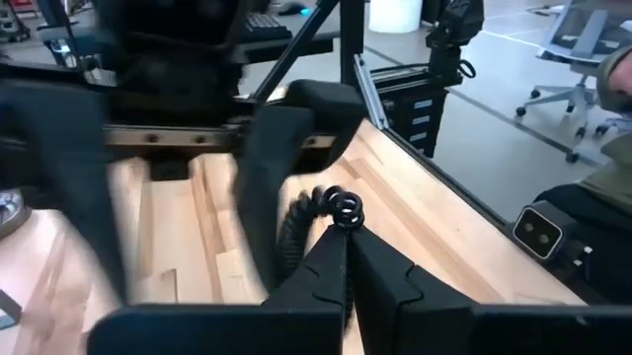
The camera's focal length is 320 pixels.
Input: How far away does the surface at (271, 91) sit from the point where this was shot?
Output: 59.2 centimetres
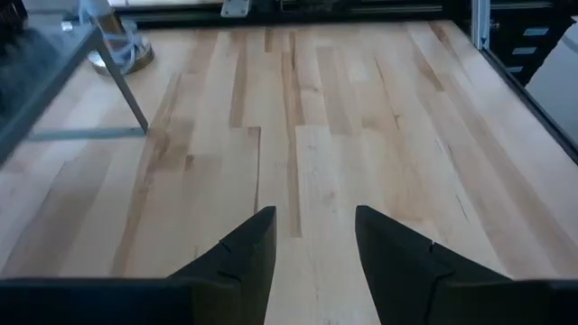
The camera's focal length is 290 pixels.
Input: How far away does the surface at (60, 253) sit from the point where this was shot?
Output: 27.1 centimetres
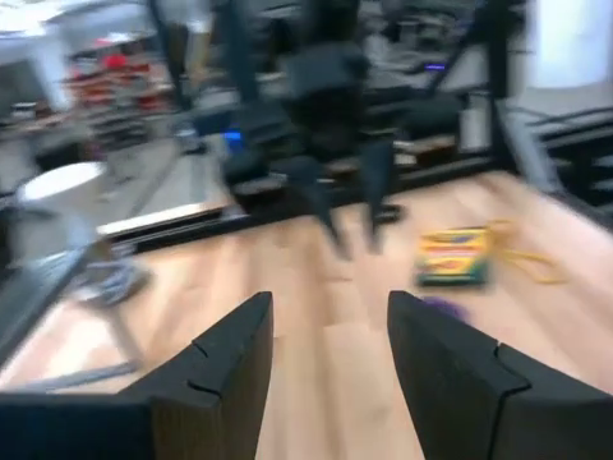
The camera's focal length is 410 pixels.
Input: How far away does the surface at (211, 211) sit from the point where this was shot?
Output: 71.4 centimetres
